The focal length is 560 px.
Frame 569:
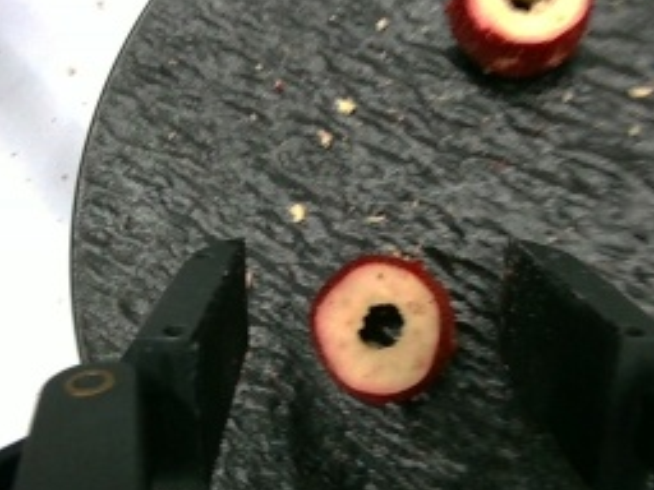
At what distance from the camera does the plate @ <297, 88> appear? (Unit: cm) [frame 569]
about 14 centimeters
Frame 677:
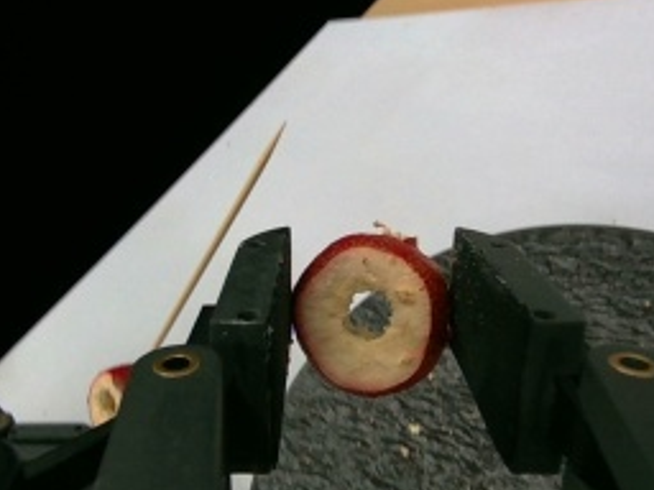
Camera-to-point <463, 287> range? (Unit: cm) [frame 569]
about 13 centimeters
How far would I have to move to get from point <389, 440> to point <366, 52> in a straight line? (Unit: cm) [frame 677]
about 37 centimeters
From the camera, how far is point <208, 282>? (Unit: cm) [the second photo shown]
about 39 centimeters
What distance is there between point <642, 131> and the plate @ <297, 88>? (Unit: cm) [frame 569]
about 8 centimeters
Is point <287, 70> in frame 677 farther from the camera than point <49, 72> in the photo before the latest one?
yes
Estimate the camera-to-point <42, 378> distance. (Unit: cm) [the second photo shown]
about 42 centimeters
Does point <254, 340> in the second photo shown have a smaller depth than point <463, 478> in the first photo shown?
yes
